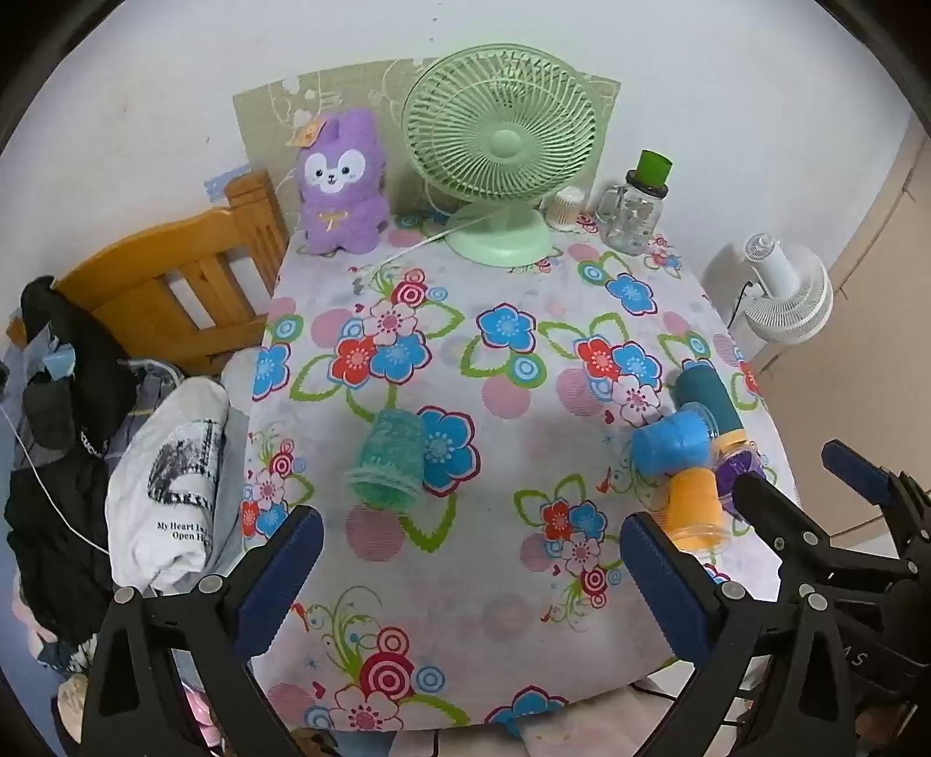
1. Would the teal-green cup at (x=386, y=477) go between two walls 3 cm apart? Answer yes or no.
No
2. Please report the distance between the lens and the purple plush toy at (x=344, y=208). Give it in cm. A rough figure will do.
~43 cm
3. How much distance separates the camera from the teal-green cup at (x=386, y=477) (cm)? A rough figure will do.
~28 cm
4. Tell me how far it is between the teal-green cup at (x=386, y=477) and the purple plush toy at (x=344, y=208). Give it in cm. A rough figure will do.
~39 cm
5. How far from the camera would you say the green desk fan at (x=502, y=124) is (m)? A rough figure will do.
~0.27 m
